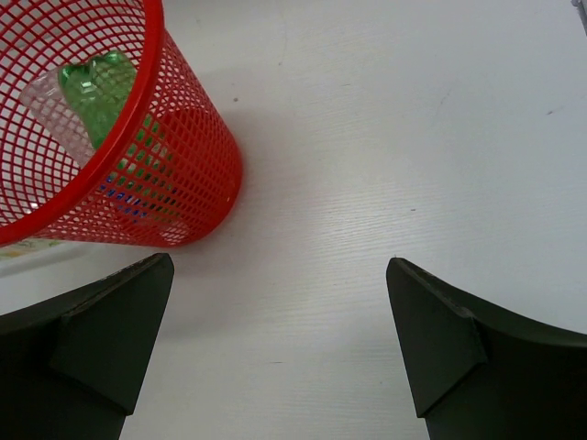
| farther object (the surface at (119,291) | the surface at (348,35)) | the surface at (348,35) |
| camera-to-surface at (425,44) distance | 410 mm |
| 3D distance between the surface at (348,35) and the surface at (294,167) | 183 mm |
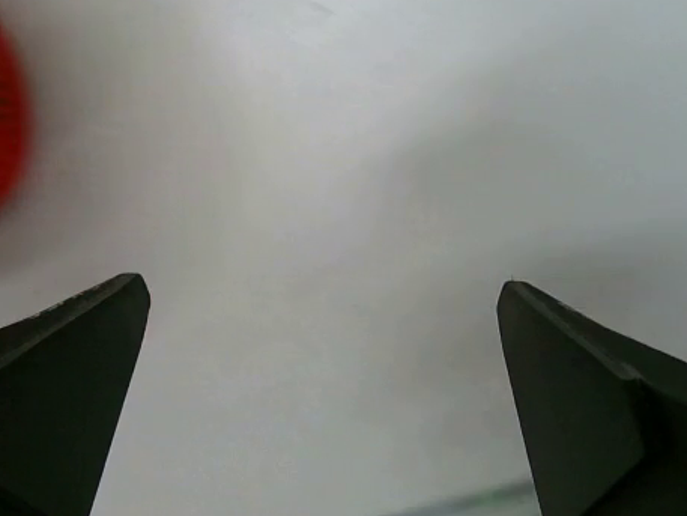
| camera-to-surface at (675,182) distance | 299 mm |
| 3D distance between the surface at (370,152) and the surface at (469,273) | 88 mm |
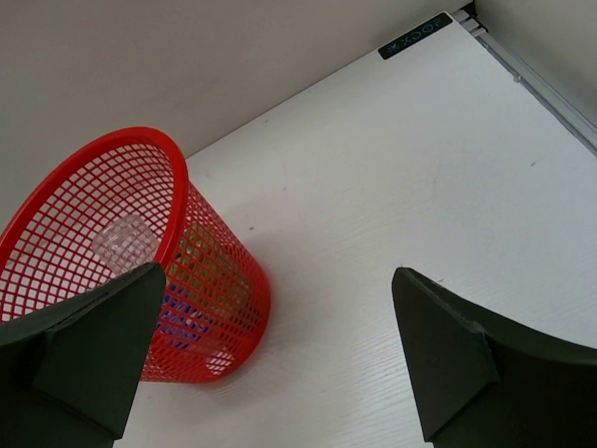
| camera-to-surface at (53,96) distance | 568 mm |
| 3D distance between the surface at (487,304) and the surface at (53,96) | 630 mm |
